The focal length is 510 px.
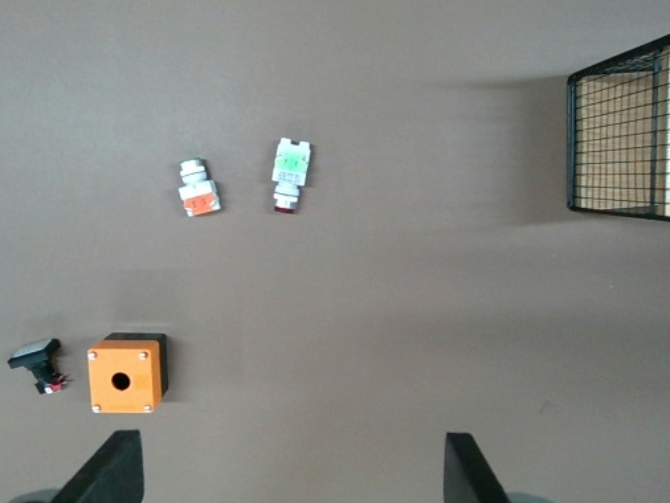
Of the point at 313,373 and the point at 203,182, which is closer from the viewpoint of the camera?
the point at 203,182

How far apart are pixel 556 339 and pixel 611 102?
288mm

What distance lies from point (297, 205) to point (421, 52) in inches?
8.95

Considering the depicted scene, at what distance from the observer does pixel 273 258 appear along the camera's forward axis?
62.3cm

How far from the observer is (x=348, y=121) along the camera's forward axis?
1.982 ft

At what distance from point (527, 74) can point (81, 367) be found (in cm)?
64.7

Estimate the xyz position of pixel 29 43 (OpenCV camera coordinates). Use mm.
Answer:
(-346, -236, 578)

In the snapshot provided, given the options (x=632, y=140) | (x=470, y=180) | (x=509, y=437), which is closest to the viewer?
(x=632, y=140)

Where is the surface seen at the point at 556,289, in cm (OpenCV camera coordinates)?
(27.6, 4.7, 64.0)

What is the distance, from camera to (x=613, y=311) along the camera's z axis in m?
0.647

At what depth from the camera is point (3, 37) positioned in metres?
0.576

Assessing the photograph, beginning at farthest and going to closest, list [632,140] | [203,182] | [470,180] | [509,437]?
[509,437] → [470,180] → [203,182] → [632,140]

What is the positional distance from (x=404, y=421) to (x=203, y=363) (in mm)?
268

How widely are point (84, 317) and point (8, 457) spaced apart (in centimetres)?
21.9

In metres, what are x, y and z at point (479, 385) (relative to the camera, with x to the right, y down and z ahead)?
(0.185, 0.172, 0.654)

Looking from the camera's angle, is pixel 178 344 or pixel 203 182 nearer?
pixel 203 182

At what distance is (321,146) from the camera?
1.992 ft

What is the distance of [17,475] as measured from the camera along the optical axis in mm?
648

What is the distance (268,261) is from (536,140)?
1.152ft

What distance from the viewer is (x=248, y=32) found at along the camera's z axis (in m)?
0.586

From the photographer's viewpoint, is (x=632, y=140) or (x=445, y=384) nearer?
(x=632, y=140)

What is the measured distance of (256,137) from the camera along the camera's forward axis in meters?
0.602

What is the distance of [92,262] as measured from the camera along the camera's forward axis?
615mm
